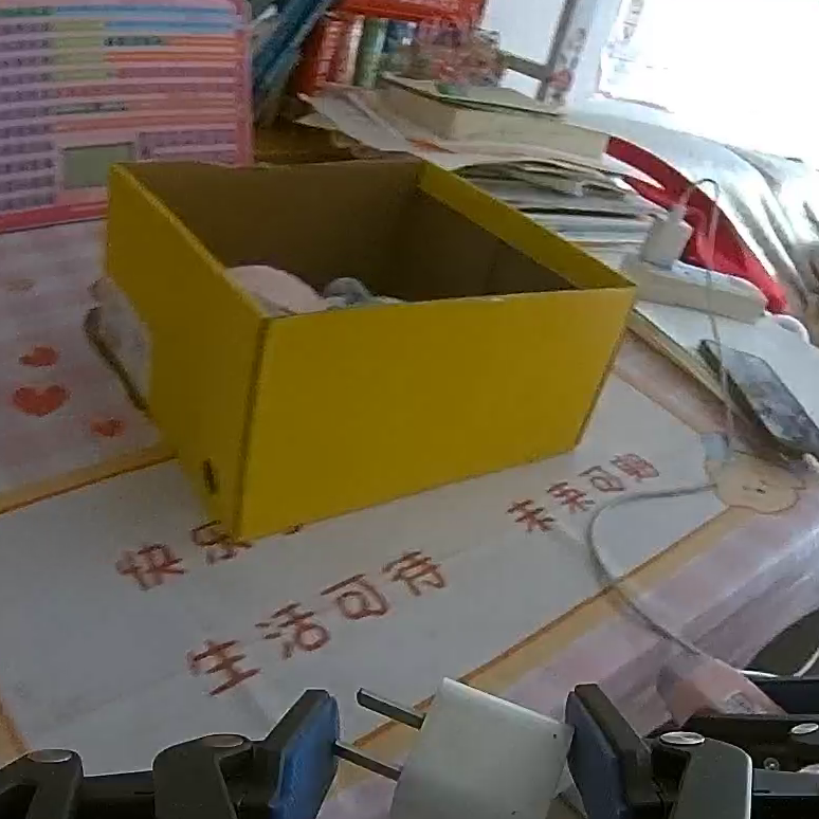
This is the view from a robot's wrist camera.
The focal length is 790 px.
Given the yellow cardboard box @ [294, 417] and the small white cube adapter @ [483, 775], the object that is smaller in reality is the small white cube adapter.
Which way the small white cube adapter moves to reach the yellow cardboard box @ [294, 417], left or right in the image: left.
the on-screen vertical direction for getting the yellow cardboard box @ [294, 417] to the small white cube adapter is down
